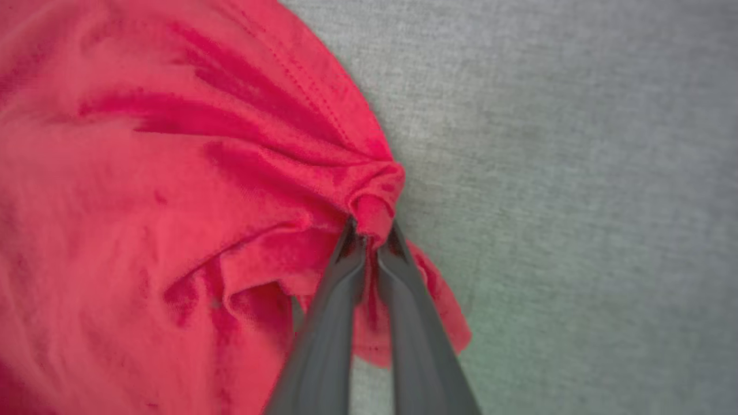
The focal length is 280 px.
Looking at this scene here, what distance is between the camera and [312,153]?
10.9 cm

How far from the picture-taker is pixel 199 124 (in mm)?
119

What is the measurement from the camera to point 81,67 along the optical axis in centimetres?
12.4

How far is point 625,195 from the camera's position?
3.79 inches

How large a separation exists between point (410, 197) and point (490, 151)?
0.033 m

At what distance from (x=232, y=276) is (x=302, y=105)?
2.96 inches

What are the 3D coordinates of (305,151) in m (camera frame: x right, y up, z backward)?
(-0.024, 0.021, -0.109)

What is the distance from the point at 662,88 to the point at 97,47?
232 millimetres

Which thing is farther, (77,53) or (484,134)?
(77,53)

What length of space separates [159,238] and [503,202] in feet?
0.471

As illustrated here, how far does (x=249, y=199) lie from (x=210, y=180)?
0.019 metres

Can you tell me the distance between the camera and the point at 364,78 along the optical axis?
0.105 metres

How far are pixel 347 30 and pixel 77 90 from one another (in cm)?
13.2

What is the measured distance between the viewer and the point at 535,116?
98mm

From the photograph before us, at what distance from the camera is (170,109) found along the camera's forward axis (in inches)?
4.75

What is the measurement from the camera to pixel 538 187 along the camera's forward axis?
0.100 metres

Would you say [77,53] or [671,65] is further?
[77,53]

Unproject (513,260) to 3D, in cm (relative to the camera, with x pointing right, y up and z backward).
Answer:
(5.4, -2.1, -10.3)

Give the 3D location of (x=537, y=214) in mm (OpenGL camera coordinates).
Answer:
(61, -4, -101)

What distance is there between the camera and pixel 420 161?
0.342ft
